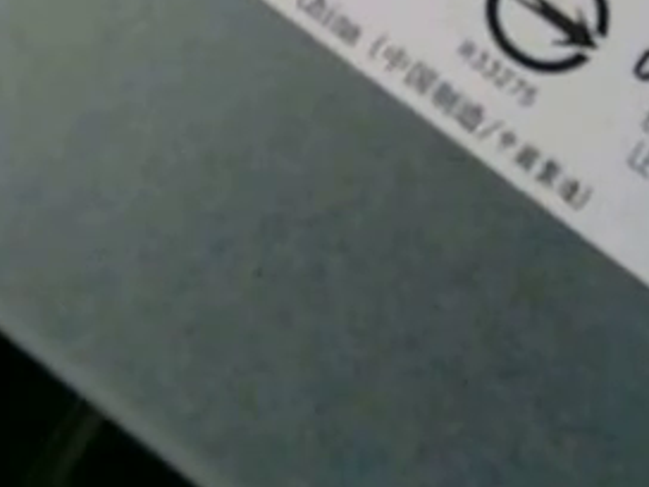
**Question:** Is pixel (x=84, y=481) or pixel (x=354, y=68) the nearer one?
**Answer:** pixel (x=354, y=68)

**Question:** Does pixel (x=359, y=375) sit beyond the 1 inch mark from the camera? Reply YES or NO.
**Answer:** YES

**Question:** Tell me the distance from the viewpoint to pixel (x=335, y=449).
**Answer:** 1.6 inches

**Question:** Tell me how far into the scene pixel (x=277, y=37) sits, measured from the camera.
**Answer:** 1.7 inches

